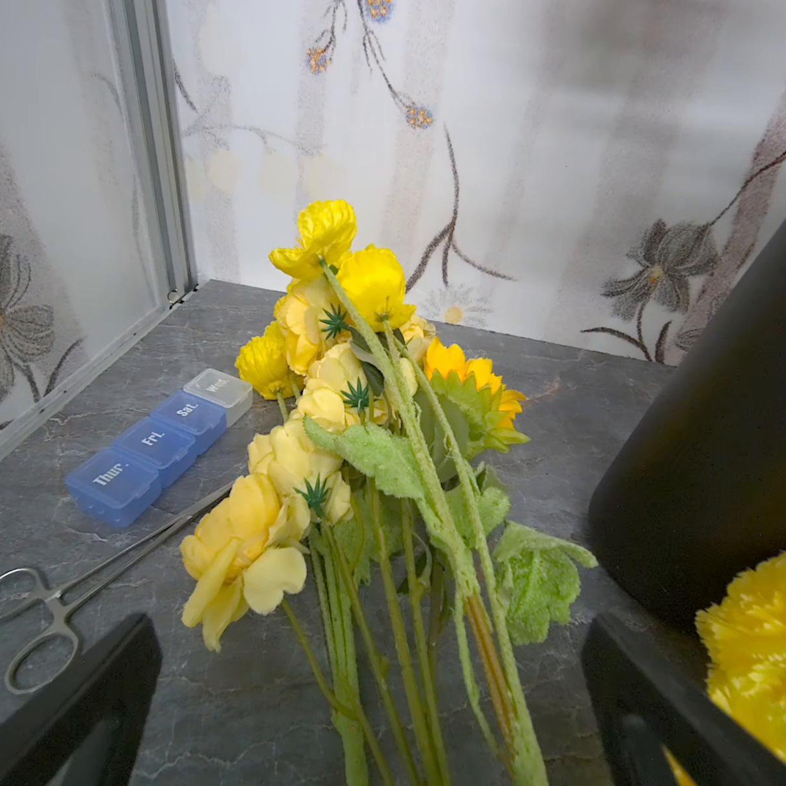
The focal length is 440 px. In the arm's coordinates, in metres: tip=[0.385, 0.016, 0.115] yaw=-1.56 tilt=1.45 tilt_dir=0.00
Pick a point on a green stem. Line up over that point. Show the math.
Green stem: at (356, 713)
Spot straight below the gripper: below the image
Offset right in the image ≈ 0.006 m
Offset up in the image ≈ 0.024 m
Image right, in the arm's axes = (cos(yaw), sin(yaw)) = (cos(-1.56), sin(-1.56)) = (0.011, -1.000)
Image up, in the arm's axes = (-sin(yaw), cos(yaw)) = (1.000, 0.011)
Move = offset right × image right + offset up × image up = 0.006 × (0.011, -1.000) + 0.024 × (1.000, 0.011) = (0.024, -0.006) m
Goal = tip + move = (0.385, 0.016) + (0.024, -0.006) = (0.409, 0.010) m
Length of the move = √(0.024² + (-0.006)²) = 0.025 m
Lined up to begin with (within 0.02 m)? 0.025 ≥ 0.02, so no
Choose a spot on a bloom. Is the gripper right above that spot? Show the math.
Bloom: at (325, 222)
Spot straight below the gripper: below the image
Offset right in the image ≈ -0.024 m
Offset up in the image ≈ 0.181 m
Image right, in the arm's axes = (cos(yaw), sin(yaw)) = (cos(-1.56), sin(-1.56)) = (0.011, -1.000)
Image up, in the arm's axes = (-sin(yaw), cos(yaw)) = (1.000, 0.011)
Move = offset right × image right + offset up × image up = -0.024 × (0.011, -1.000) + 0.181 × (1.000, 0.011) = (0.181, 0.026) m
Goal = tip + move = (0.385, 0.016) + (0.181, 0.026) = (0.566, 0.042) m
Length of the move = √(0.181² + 0.026²) = 0.183 m
Lined up (within 0.02 m)? 0.183 ≥ 0.02, so no
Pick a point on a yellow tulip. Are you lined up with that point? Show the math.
Yellow tulip: at (369, 276)
Spot straight below the gripper: below the image
Offset right in the image ≈ 0.001 m
Offset up in the image ≈ 0.180 m
Image right, in the arm's axes = (cos(yaw), sin(yaw)) = (cos(-1.56), sin(-1.56)) = (0.011, -1.000)
Image up, in the arm's axes = (-sin(yaw), cos(yaw)) = (1.000, 0.011)
Move = offset right × image right + offset up × image up = 0.001 × (0.011, -1.000) + 0.180 × (1.000, 0.011) = (0.180, 0.001) m
Goal = tip + move = (0.385, 0.016) + (0.180, 0.001) = (0.565, 0.017) m
Length of the move = √(0.180² + 0.001²) = 0.180 m
Lined up (within 0.02 m)? 0.180 ≥ 0.02, so no
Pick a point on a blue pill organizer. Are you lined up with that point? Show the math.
Blue pill organizer: at (116, 484)
Spot straight below the gripper: below the image
Offset right in the image ≈ -0.119 m
Offset up in the image ≈ 0.109 m
Image right, in the arm's axes = (cos(yaw), sin(yaw)) = (cos(-1.56), sin(-1.56)) = (0.011, -1.000)
Image up, in the arm's axes = (-sin(yaw), cos(yaw)) = (1.000, 0.011)
Move = offset right × image right + offset up × image up = -0.119 × (0.011, -1.000) + 0.109 × (1.000, 0.011) = (0.108, 0.120) m
Goal = tip + move = (0.385, 0.016) + (0.108, 0.120) = (0.493, 0.136) m
Length of the move = √(0.108² + 0.120²) = 0.161 m
Lined up (within 0.02 m)? 0.161 ≥ 0.02, so no
